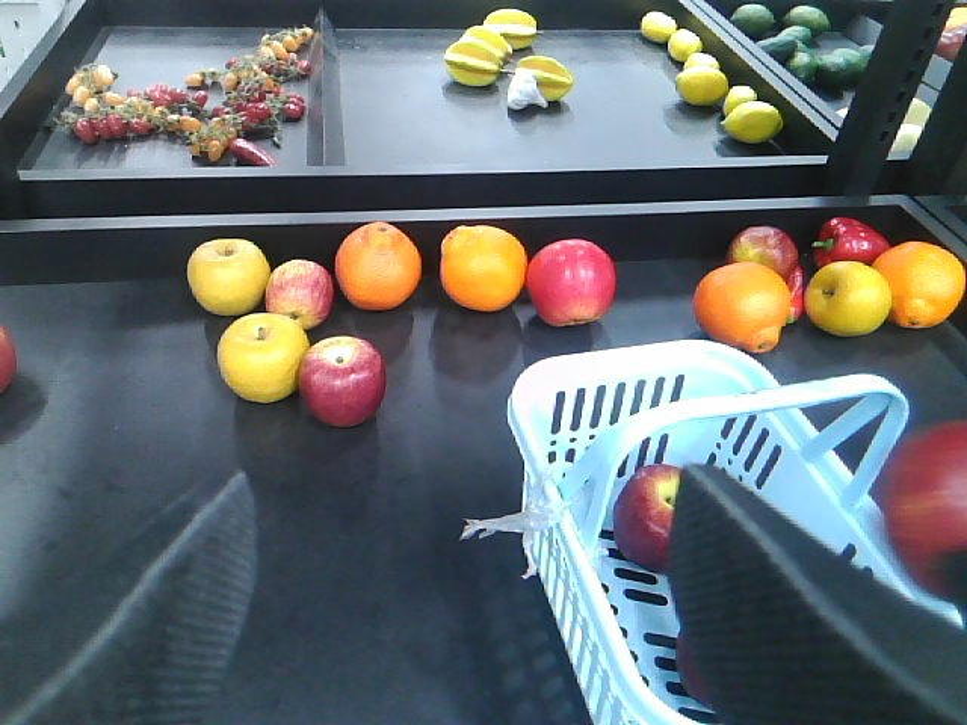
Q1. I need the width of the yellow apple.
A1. Approx. 7.4 centimetres

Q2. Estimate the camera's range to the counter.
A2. Approx. 61.8 centimetres

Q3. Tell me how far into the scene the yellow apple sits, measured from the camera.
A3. Approx. 65.8 centimetres

